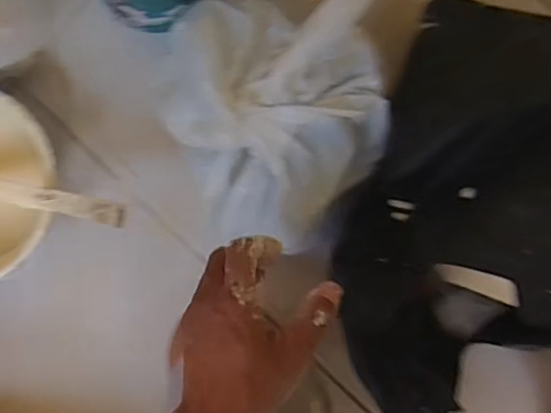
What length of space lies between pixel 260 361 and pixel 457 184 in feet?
0.69

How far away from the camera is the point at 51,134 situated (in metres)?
0.56

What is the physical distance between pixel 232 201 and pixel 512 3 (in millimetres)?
334

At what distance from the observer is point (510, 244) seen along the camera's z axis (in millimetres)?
426

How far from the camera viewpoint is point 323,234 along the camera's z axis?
19.88 inches

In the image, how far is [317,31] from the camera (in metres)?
0.43

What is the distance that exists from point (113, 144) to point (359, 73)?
0.26 meters

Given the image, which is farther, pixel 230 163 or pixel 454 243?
pixel 230 163

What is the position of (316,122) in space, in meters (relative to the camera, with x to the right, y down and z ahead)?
(0.029, -0.067, 0.451)

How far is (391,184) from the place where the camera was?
1.588 ft

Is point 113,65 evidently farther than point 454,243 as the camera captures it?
Yes

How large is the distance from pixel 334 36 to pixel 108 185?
0.28 metres

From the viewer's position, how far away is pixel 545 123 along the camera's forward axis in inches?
16.58

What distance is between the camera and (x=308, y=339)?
360 millimetres

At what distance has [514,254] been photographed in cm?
42.4

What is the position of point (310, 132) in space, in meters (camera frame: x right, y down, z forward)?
(0.025, -0.059, 0.454)

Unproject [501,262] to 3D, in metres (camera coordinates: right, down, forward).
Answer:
(0.150, 0.038, 0.428)

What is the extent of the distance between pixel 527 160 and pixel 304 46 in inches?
6.80

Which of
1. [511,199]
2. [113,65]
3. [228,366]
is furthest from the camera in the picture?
[113,65]

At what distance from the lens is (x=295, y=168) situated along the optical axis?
0.46 m

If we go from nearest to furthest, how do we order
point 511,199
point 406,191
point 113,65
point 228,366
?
point 228,366 → point 511,199 → point 406,191 → point 113,65

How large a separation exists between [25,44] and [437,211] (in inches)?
15.74

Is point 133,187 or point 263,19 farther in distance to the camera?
point 133,187
